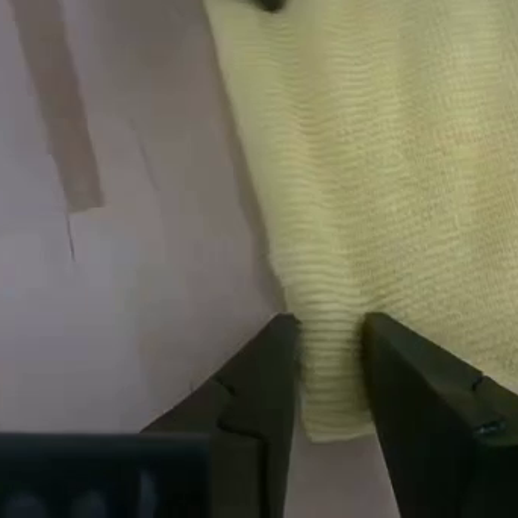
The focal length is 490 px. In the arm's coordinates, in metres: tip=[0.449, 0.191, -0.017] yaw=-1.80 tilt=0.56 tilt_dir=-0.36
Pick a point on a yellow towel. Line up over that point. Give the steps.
Yellow towel: at (491, 117)
Going straight down, the gripper lands at: (330, 331)
Offset right in the picture ≈ 0.036 m
Offset up in the picture ≈ 0.047 m
Picture right, in the arm's axes = (cos(yaw), sin(yaw)) = (cos(-1.80), sin(-1.80)) = (-0.227, -0.974)
Picture up, in the arm's axes = (-sin(yaw), cos(yaw)) = (0.974, -0.227)
Move = offset right * picture right + offset up * picture up = 0.036 * (-0.227, -0.974) + 0.047 * (0.974, -0.227) = (0.038, -0.046) m
Goal = tip + move = (0.449, 0.191) + (0.038, -0.046) = (0.487, 0.145) m
Distance to move = sqrt(0.038^2 + (-0.046)^2) = 0.060 m
Lined up already (within 0.02 m)? 0.060 >= 0.02, so no
